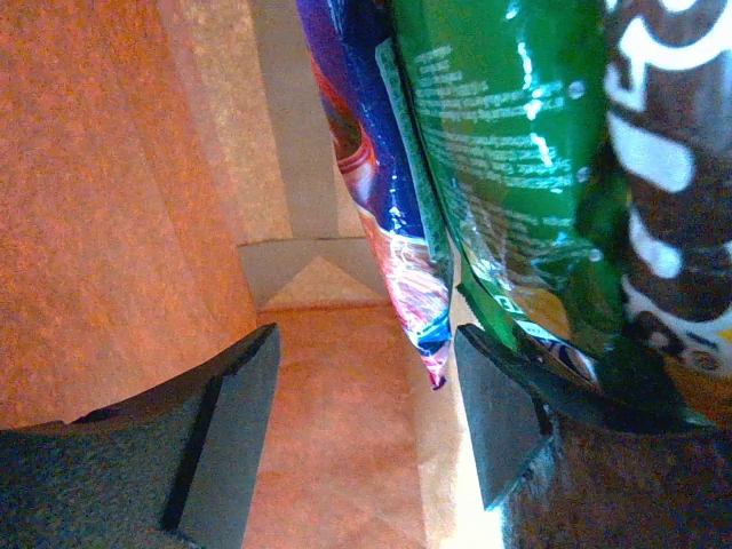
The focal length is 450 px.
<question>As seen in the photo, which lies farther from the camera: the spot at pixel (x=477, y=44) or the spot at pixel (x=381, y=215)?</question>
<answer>The more distant is the spot at pixel (x=381, y=215).</answer>
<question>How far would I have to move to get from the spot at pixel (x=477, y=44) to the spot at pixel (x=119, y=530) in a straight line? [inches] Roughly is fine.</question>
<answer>Roughly 3 inches.</answer>
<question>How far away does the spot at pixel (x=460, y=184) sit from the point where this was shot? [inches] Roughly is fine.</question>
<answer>The camera is 4 inches from the spot at pixel (x=460, y=184).</answer>
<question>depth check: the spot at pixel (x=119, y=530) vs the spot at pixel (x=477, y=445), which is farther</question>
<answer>The spot at pixel (x=477, y=445) lies farther out.</answer>
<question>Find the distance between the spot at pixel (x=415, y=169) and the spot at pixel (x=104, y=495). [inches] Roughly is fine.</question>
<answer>I'd say 3 inches.</answer>
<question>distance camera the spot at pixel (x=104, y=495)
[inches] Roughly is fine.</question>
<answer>It's about 2 inches away.</answer>
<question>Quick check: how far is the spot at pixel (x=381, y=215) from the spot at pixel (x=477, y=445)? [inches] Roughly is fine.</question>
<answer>It's about 3 inches.</answer>
